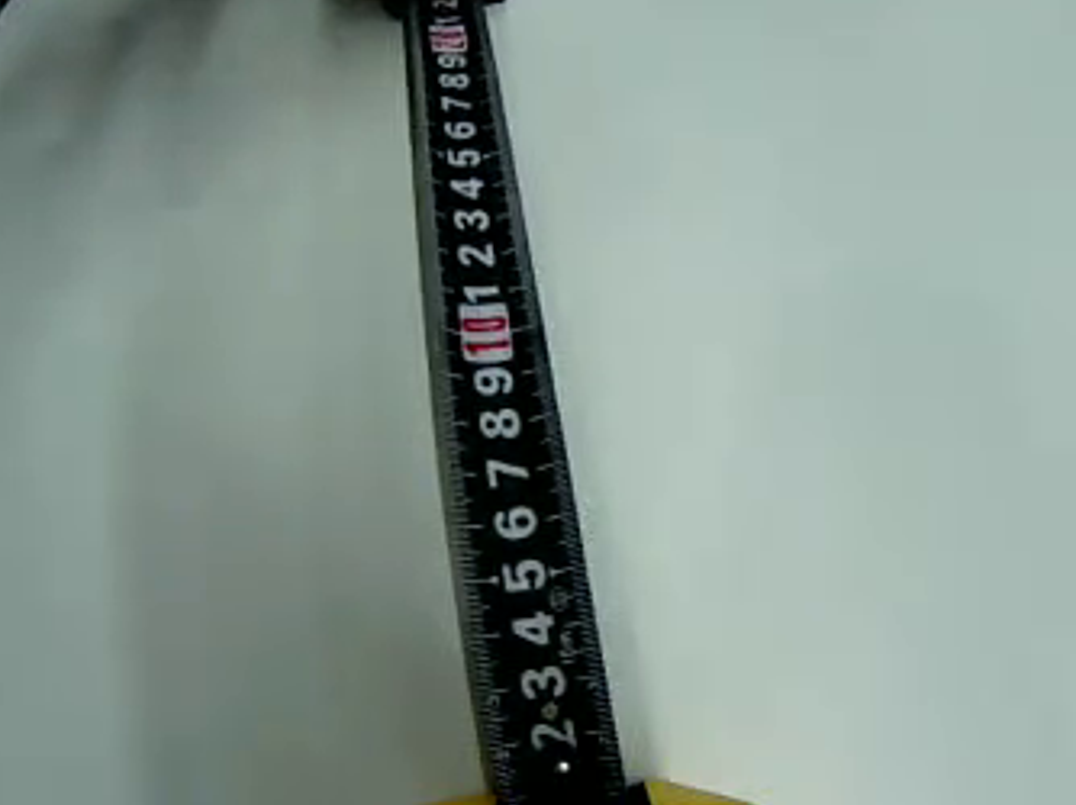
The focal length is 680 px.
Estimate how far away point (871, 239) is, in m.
0.156
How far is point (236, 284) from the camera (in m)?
0.155
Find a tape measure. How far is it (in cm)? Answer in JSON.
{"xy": [513, 529], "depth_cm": 11.8}
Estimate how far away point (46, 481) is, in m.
0.143
